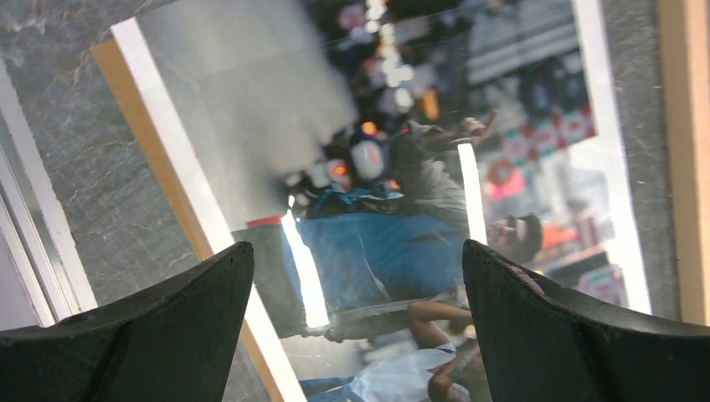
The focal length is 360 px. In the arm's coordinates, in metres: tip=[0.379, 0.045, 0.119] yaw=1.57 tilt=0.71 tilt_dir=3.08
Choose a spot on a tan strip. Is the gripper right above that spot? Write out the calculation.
Tan strip: pixel (107, 52)
Going straight down, the gripper lands at: (349, 204)
Offset right in the picture ≈ -0.147 m
Offset up in the picture ≈ 0.098 m
Picture right, in the arm's axes = (cos(yaw), sin(yaw)) = (cos(1.57), sin(1.57)) = (0.001, 1.000)
Picture up, in the arm's axes = (-sin(yaw), cos(yaw)) = (-1.000, 0.001)
Move = offset right × picture right + offset up × picture up = -0.147 × (0.001, 1.000) + 0.098 × (-1.000, 0.001) = (-0.098, -0.147) m
Goal = tip + move = (0.379, 0.045) + (-0.098, -0.147) = (0.281, -0.102) m
Length of the move = √((-0.098)² + (-0.147)²) = 0.177 m
Lined up (within 0.02 m)? 0.177 ≥ 0.02, so no
